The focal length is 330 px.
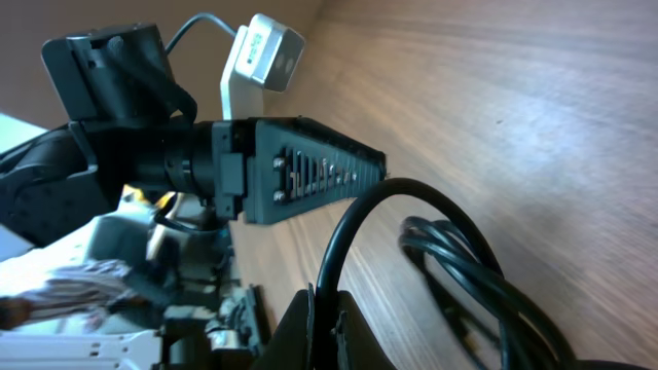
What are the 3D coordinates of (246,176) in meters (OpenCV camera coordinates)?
(-0.049, -0.005, 0.205)

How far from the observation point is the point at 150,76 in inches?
8.66

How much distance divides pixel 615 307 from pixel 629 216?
0.059 meters

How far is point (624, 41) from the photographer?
0.245 m

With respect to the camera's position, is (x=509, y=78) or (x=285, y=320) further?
(x=509, y=78)

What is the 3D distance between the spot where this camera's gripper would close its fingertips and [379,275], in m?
0.290

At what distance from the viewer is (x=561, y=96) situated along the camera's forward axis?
269mm

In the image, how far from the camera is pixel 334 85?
1.915 ft

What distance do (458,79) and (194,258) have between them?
2439 mm

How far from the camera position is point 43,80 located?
2.251ft

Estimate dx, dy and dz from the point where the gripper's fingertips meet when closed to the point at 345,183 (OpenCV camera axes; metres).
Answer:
(0.013, -0.035, 0.116)

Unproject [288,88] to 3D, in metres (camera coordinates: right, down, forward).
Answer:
(-0.085, -0.215, 0.755)

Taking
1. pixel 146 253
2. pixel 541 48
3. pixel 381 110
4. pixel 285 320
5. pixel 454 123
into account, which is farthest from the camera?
pixel 146 253

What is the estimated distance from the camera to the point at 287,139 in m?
0.201

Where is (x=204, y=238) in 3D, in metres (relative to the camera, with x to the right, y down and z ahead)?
(-0.898, 0.406, 2.456)

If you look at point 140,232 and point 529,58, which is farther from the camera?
point 140,232

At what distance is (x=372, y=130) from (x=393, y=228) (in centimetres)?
15.0

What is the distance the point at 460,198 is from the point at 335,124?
27.3cm

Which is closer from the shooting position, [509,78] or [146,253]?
[509,78]

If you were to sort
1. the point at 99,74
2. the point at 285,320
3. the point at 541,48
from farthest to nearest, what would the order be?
1. the point at 541,48
2. the point at 99,74
3. the point at 285,320

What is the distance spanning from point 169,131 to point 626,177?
31.5 cm

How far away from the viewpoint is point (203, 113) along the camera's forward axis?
2.597ft

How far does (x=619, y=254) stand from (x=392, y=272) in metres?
0.194

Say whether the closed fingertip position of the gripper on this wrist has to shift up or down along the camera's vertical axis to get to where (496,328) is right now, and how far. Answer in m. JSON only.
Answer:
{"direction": "down", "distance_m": 0.078}

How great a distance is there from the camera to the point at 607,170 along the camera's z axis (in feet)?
0.755

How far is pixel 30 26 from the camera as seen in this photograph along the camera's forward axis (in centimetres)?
63.9

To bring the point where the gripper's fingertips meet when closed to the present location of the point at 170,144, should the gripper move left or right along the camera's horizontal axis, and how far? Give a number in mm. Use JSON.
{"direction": "left", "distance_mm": 109}
